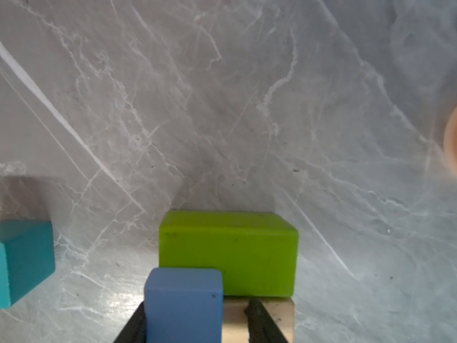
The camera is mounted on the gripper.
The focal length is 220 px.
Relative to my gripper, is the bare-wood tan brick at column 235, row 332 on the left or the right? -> right
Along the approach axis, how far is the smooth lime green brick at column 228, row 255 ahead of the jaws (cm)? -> about 1.0 centimeters
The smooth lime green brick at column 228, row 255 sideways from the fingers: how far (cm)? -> 1.3 centimeters right
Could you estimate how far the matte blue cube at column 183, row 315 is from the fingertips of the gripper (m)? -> about 0.017 meters
